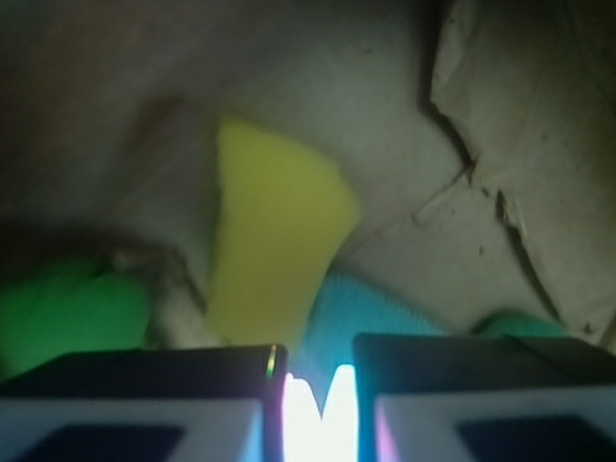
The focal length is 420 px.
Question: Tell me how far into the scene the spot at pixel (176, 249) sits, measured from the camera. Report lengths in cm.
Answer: 11.6 cm

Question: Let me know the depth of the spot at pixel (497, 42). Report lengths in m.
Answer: 0.112 m

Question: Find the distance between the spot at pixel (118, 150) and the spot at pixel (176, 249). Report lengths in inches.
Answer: 1.2 in

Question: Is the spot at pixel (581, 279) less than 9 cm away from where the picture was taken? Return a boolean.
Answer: false

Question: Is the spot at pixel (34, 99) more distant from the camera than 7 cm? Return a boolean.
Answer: true

